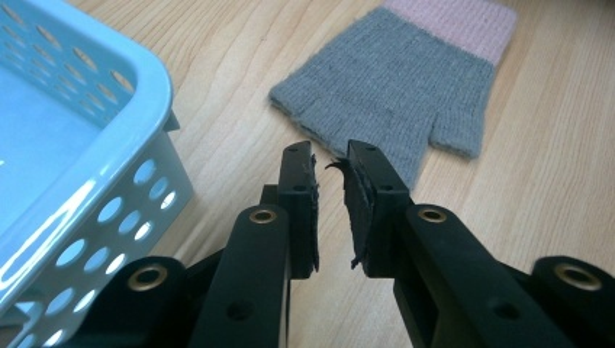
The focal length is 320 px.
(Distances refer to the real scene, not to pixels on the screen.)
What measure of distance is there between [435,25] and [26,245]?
222 mm

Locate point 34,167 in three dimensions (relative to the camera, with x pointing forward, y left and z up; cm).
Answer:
(14.8, 13.0, 0.3)

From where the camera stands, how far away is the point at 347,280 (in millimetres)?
144

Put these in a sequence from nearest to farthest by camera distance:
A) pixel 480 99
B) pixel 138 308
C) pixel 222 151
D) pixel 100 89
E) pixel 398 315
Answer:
pixel 138 308 → pixel 100 89 → pixel 398 315 → pixel 222 151 → pixel 480 99

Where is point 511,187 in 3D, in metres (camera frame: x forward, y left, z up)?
(0.173, -0.113, -0.007)

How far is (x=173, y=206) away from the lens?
0.135 metres

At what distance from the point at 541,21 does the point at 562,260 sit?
0.250 m

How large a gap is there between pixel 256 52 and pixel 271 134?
0.059m

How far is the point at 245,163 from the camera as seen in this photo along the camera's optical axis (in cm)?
16.3

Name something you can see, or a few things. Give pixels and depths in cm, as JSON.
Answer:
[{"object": "glove", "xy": [406, 87], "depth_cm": 18.4}]

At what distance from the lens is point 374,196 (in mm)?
81

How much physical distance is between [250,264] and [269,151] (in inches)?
4.36

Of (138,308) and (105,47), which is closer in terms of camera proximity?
(138,308)

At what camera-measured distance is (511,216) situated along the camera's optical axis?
0.166m

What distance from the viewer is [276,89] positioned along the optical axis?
0.178 m

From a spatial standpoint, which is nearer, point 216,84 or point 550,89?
point 216,84

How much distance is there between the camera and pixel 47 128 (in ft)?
0.513

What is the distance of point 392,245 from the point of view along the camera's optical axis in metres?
0.082
